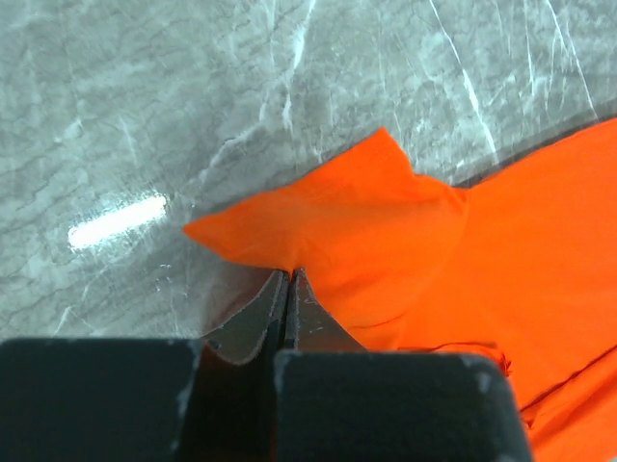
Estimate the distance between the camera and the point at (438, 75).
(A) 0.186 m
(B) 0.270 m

(B)

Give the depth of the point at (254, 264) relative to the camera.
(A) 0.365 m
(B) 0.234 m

(B)

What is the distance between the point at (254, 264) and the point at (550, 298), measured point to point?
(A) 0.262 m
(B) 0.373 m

(A)

